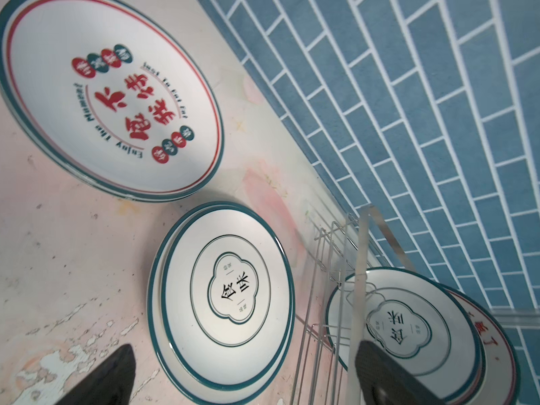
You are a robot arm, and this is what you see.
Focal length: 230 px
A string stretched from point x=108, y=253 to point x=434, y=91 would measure 50.3 cm.
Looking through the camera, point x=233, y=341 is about 23.0 cm away.
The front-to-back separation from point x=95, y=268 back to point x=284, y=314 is 11.7 cm.
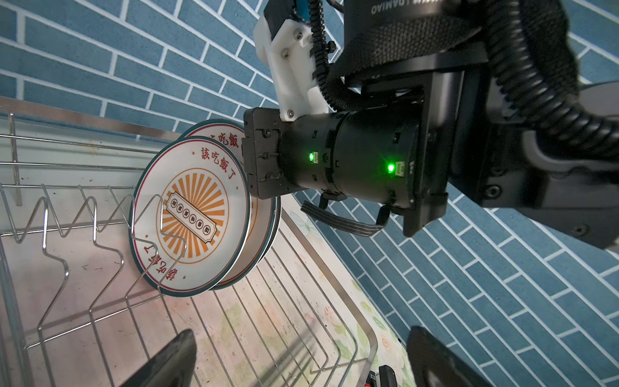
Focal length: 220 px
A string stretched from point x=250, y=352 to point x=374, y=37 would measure 34.6 cm.
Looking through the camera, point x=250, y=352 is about 30.4 cm away.
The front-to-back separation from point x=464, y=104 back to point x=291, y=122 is 7.3 cm.
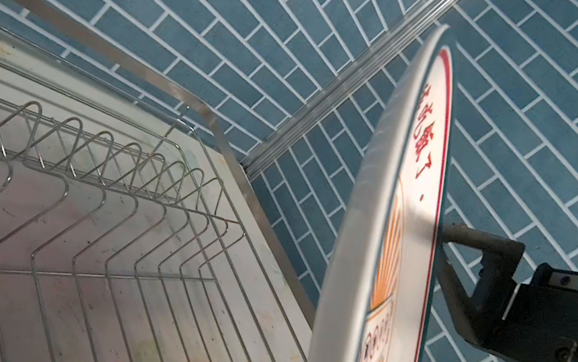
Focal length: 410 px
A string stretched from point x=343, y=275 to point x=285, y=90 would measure 76.4 cm.
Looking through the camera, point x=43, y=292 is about 31.7 cm away.
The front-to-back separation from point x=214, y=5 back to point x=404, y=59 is 20.2 cm.
